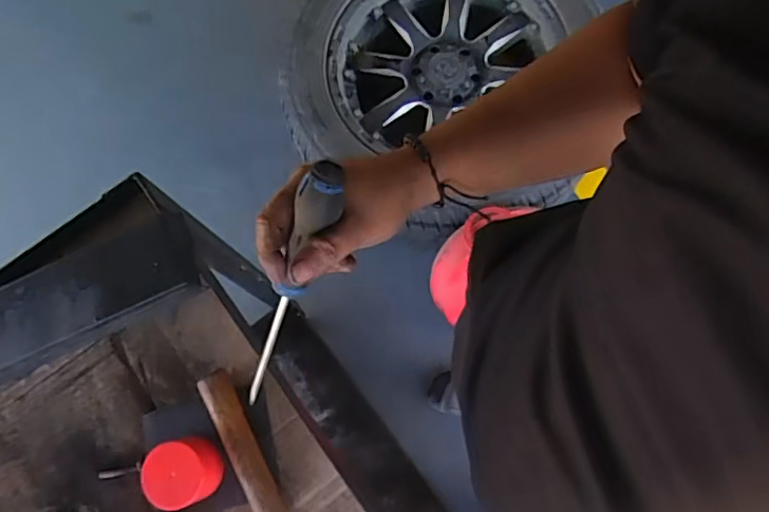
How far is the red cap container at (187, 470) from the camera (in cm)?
61.0
